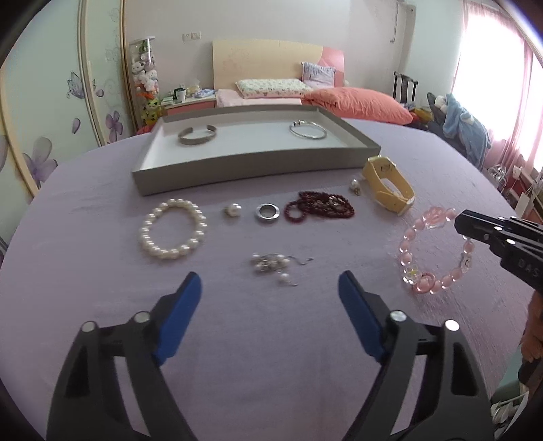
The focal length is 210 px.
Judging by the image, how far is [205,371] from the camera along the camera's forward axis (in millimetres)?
103

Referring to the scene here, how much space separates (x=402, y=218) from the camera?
0.210 meters

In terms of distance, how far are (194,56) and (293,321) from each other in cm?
226.7

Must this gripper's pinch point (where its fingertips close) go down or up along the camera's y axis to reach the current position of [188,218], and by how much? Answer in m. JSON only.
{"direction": "up", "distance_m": 0.037}

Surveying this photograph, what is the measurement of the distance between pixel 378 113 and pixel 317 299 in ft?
4.573

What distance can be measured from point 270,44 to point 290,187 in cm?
218.0

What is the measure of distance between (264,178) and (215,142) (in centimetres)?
12.7

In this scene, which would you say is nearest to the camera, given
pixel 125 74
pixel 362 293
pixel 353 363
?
pixel 362 293

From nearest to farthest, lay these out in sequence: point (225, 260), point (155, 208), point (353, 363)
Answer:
point (353, 363) → point (225, 260) → point (155, 208)

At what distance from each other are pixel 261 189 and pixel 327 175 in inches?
3.53

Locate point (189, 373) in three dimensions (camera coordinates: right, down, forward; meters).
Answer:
(-0.052, 0.098, 0.100)

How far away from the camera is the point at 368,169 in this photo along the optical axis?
233mm

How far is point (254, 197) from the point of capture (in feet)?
0.714

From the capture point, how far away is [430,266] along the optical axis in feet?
0.537

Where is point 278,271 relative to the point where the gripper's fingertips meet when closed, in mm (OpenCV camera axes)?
(6, 5, 29)

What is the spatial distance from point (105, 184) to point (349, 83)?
2788 millimetres

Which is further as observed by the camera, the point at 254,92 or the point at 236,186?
the point at 254,92

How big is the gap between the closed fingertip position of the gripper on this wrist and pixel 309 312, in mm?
41

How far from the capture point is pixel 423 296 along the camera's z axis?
14.2 cm

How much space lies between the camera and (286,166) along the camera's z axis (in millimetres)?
240

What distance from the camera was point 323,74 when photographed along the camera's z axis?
70.37 inches

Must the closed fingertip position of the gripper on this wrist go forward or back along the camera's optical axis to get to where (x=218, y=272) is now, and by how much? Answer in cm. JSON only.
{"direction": "forward", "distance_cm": 2.5}

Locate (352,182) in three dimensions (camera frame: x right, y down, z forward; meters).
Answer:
(0.098, -0.046, 0.234)

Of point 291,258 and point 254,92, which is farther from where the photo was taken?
point 254,92

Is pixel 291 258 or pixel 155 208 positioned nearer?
pixel 291 258

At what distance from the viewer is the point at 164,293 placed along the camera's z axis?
0.138 meters

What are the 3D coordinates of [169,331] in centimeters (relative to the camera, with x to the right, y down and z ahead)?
(-4.0, 4.3, 6.6)
